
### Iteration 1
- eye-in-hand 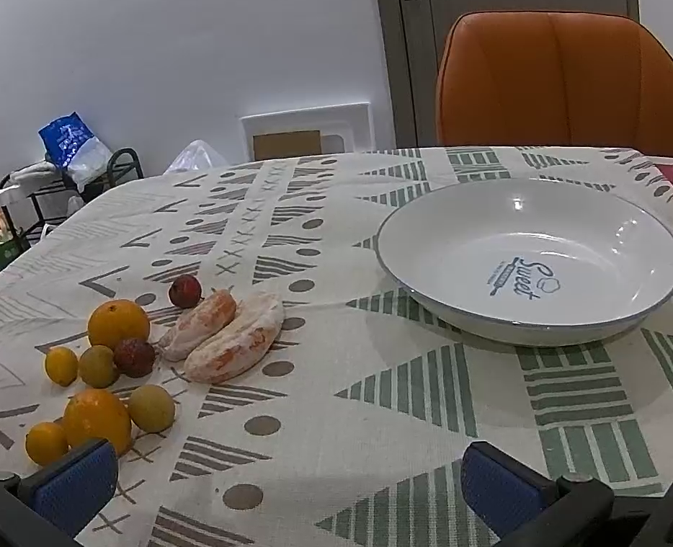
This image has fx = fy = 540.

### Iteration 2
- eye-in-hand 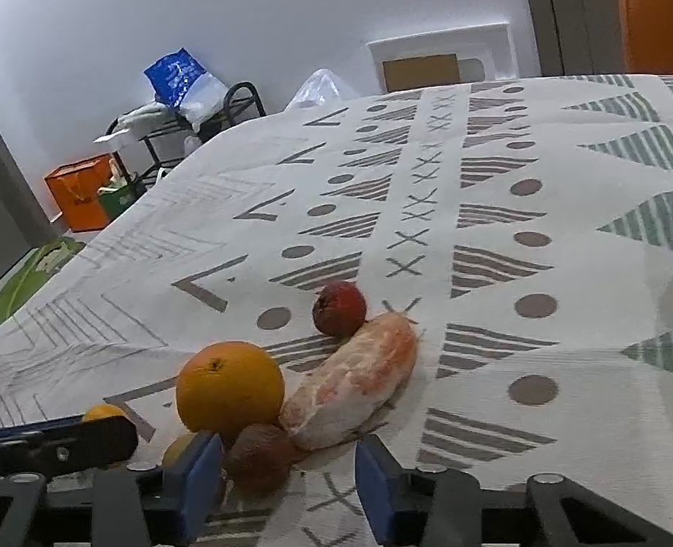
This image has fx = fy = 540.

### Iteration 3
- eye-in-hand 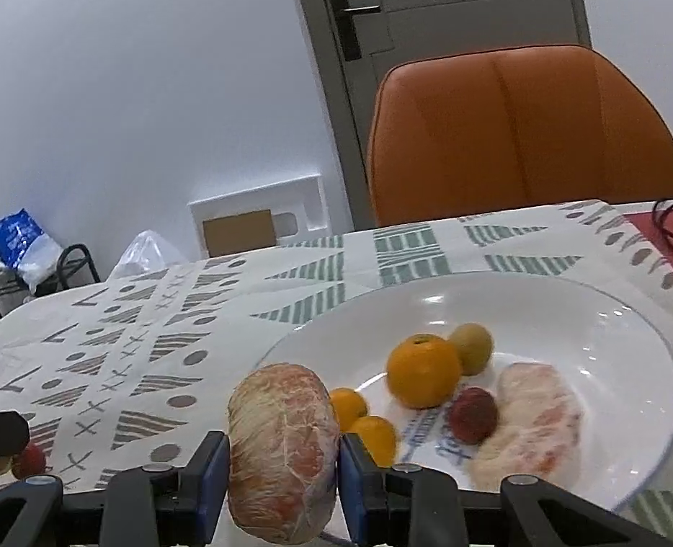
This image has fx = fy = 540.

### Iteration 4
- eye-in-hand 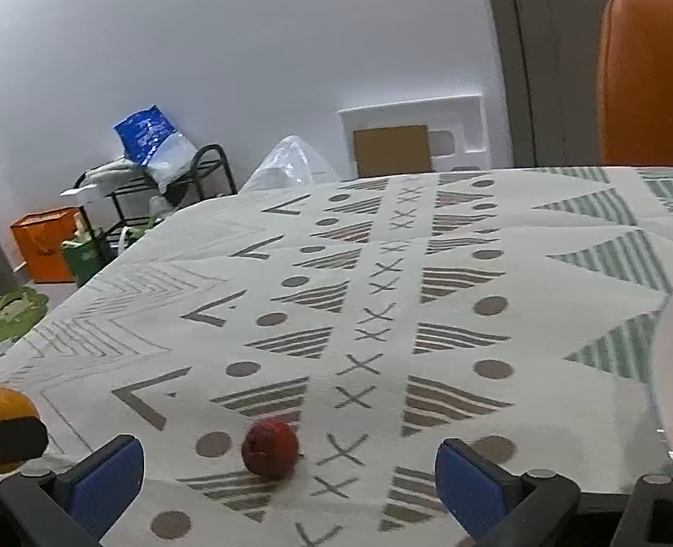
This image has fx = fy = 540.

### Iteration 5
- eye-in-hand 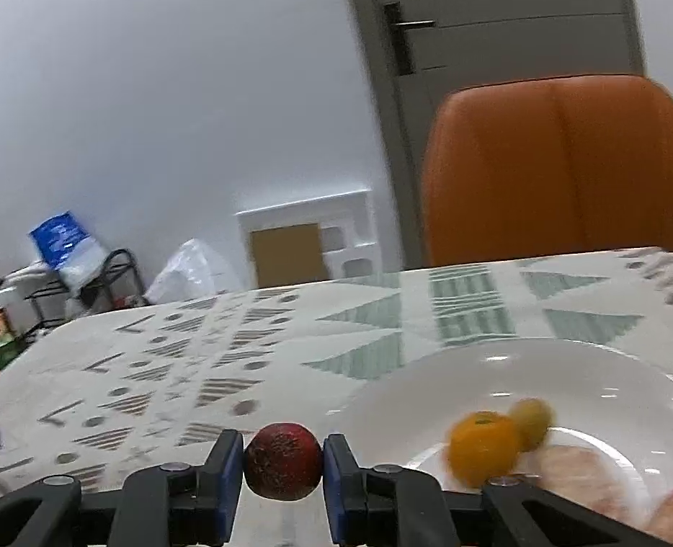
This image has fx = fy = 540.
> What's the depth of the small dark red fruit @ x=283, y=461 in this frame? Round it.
The camera depth at the small dark red fruit @ x=283, y=461 is 0.12 metres.
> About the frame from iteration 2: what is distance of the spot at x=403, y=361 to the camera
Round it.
The distance between the lens and the spot at x=403, y=361 is 0.20 metres.
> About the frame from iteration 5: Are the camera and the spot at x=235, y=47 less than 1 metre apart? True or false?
False
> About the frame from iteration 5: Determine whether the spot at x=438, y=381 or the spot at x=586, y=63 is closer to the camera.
Measured from the camera, the closer of the spot at x=438, y=381 and the spot at x=586, y=63 is the spot at x=438, y=381.
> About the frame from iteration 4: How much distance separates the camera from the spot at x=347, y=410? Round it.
The spot at x=347, y=410 is at a depth of 0.24 metres.
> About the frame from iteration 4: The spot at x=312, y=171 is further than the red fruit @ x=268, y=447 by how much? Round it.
The range offset of the spot at x=312, y=171 beyond the red fruit @ x=268, y=447 is 1.44 metres.
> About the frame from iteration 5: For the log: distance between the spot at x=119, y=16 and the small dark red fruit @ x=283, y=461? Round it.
Measured in 3D, the distance from the spot at x=119, y=16 to the small dark red fruit @ x=283, y=461 is 1.91 metres.
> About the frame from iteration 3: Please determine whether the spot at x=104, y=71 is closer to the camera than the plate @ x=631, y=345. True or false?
False
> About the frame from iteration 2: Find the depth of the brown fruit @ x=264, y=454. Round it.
Seen from the camera, the brown fruit @ x=264, y=454 lies at a depth of 0.18 metres.
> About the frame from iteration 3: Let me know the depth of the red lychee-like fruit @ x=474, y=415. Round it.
The distance from the camera to the red lychee-like fruit @ x=474, y=415 comes out to 0.23 metres.
